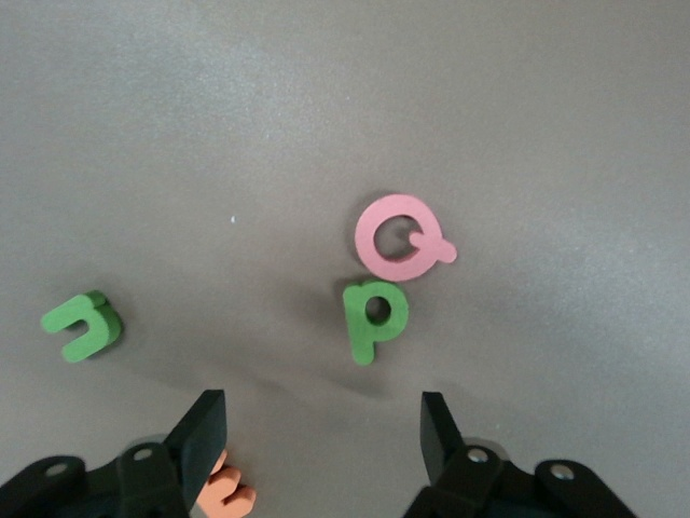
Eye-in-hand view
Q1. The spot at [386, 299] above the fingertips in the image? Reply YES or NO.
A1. YES

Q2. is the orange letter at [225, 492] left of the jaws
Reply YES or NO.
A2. YES

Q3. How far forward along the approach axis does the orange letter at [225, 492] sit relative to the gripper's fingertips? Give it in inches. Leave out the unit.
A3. 0.5

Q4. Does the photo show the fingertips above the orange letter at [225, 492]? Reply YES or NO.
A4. YES

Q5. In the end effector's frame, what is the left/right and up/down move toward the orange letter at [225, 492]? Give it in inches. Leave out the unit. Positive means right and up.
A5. -1.7, -1.5

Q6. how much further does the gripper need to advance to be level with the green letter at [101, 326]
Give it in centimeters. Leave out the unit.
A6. 0.7

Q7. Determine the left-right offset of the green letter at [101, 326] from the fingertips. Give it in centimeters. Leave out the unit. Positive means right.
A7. -8.9

